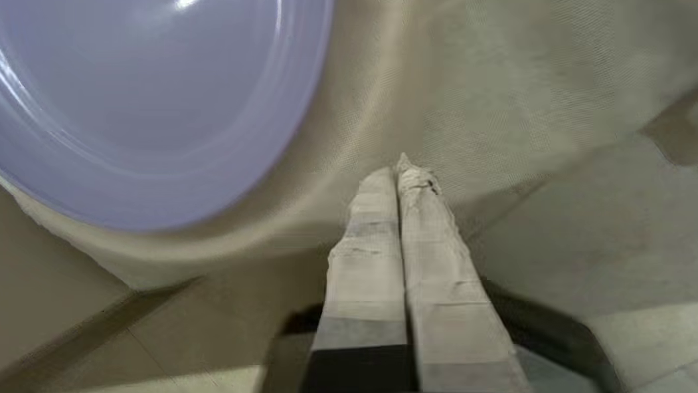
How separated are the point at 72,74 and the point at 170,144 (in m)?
0.06

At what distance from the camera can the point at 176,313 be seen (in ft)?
3.23

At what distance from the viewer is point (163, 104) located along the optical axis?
0.632ft

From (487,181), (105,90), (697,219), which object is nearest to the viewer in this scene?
(487,181)

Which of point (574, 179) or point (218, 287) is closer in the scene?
point (574, 179)

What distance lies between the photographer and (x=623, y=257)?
576mm

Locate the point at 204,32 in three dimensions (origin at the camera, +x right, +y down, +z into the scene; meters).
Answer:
(-0.059, -0.067, 0.178)

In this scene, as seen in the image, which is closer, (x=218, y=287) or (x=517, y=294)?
(x=517, y=294)

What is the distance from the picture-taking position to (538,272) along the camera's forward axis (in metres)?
0.63

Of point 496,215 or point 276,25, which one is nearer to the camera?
point 276,25

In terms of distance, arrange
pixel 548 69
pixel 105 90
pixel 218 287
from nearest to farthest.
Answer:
pixel 548 69
pixel 105 90
pixel 218 287

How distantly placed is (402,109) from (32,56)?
0.17 m

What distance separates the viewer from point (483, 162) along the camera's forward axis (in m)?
0.17

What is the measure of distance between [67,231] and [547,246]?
0.58 m

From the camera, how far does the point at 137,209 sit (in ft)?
0.65

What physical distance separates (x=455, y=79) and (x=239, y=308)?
839 mm

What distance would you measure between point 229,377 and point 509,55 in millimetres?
1012

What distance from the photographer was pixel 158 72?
188mm

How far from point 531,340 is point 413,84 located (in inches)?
14.97

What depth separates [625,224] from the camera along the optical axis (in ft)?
1.85

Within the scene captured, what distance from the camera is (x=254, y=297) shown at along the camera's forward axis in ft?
2.87

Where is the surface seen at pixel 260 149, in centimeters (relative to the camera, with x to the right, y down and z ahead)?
(-3.6, -1.9, 17.5)

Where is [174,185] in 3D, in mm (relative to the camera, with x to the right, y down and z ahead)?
(-78, -5, 194)
